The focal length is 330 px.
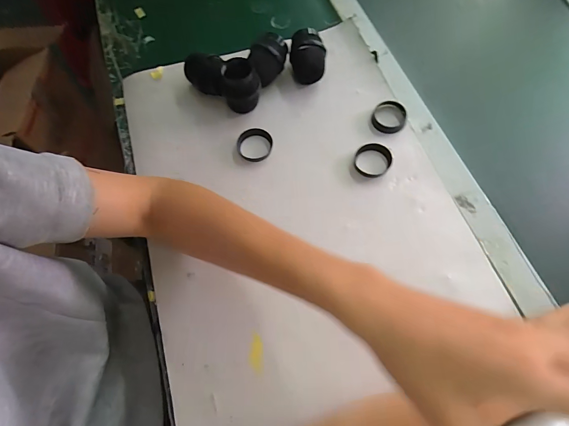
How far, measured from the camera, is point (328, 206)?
38.3 centimetres

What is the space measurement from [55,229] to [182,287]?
0.444 feet

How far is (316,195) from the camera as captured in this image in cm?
38.9

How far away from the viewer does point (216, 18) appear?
0.547 meters

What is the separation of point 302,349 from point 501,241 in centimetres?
24.3

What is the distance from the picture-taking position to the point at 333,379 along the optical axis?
1.006 ft

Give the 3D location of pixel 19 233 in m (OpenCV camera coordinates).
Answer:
(-0.191, 0.015, 0.237)

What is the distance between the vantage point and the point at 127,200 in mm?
292

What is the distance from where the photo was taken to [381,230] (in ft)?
1.192

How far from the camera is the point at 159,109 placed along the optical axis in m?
0.454

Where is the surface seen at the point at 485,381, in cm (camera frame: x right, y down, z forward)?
(10.4, 8.8, 17.0)

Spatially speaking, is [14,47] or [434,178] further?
[14,47]

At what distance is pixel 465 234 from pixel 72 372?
0.437 metres

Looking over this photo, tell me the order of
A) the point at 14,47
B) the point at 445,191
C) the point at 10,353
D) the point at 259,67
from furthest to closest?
1. the point at 14,47
2. the point at 259,67
3. the point at 445,191
4. the point at 10,353

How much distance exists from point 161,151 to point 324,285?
1.011 feet

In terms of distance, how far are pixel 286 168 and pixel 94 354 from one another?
0.950 feet

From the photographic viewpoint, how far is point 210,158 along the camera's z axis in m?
0.413

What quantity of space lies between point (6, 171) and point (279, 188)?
248mm

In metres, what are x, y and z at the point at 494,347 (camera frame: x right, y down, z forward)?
(0.112, 0.072, 0.175)

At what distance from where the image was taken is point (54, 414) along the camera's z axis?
0.342 m

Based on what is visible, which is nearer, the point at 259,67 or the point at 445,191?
the point at 445,191

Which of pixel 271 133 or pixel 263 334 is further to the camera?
pixel 271 133

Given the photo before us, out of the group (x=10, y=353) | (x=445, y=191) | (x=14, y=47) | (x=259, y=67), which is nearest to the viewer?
(x=10, y=353)
